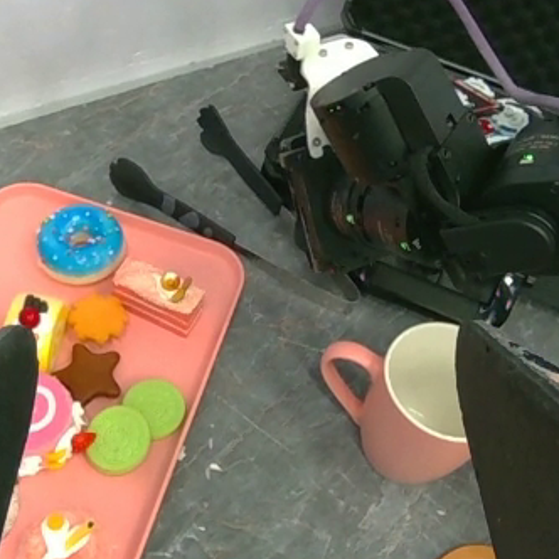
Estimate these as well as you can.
[request] If you spun the picture half a turn, which of the pink swirl pastry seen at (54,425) or the blue donut would sit higher in the frame?
[reply] the pink swirl pastry
[request] Which side edge of the image is the pink swirl pastry close to, right or left?
[reply] left
[request] After spinning the image half a turn, is the blue donut on the right-hand side?
[reply] yes
[request] Suppose two grippers wait at opposite side edges of the image. Which one, left or right, has the shorter reach to the blue donut?
[reply] left
